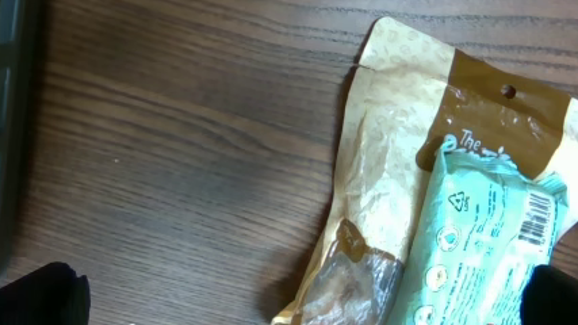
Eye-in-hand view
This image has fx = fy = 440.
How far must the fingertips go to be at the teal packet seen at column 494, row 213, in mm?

146 mm

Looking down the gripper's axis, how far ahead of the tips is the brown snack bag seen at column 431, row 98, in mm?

129 mm

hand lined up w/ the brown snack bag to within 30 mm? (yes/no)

no

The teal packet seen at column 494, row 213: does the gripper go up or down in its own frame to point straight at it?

down

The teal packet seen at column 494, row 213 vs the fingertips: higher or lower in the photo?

higher

